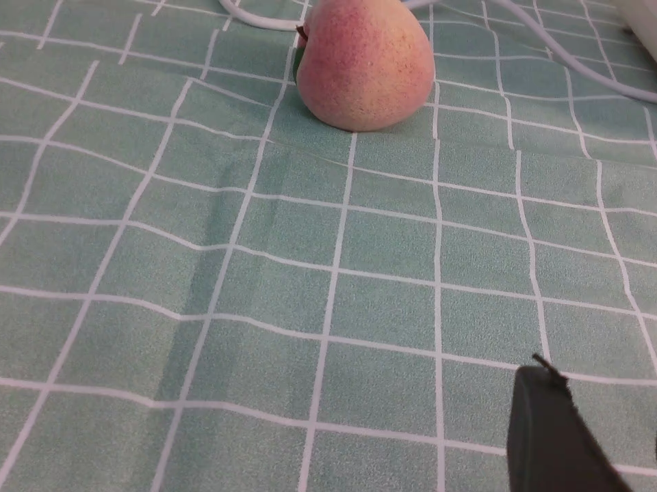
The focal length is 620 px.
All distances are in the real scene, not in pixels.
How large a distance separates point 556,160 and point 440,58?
0.395 ft

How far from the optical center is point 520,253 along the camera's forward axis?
0.987 feet

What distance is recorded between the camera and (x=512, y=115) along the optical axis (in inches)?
15.35

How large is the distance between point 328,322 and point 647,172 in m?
0.229

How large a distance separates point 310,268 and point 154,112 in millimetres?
131

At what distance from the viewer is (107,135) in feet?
1.042

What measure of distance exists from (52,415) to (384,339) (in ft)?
0.403

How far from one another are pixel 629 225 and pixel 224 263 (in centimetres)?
21.7

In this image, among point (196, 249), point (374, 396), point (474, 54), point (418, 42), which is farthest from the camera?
point (474, 54)

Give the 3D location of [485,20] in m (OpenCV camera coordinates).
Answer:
(0.124, -0.178, 0.484)

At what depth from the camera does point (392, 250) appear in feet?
0.953

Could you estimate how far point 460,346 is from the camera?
0.256m

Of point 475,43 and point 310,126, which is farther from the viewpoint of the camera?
point 475,43

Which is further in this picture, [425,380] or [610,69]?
[610,69]

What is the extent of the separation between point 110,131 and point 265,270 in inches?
4.58

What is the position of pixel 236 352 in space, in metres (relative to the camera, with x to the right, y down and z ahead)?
(-0.035, 0.041, 0.239)

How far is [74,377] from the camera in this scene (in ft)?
0.736

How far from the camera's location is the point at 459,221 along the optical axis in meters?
0.311

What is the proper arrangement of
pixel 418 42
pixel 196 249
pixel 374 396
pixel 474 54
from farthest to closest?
pixel 474 54
pixel 418 42
pixel 196 249
pixel 374 396

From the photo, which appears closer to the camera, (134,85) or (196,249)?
(196,249)

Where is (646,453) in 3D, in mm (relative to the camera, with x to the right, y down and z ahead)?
(122, 80, 229)

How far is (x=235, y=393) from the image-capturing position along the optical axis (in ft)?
0.746

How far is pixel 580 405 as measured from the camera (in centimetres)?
24.3
